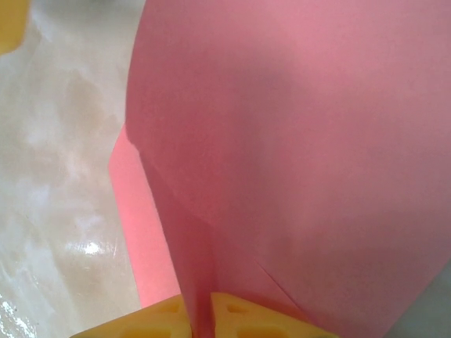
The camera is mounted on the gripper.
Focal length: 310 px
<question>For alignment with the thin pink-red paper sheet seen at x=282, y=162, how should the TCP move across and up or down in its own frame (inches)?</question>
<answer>Right 0.8 in / up 1.7 in</answer>
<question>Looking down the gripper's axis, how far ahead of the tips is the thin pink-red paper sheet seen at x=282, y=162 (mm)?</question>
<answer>7 mm</answer>
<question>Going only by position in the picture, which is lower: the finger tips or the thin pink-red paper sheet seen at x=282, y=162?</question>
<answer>The finger tips</answer>
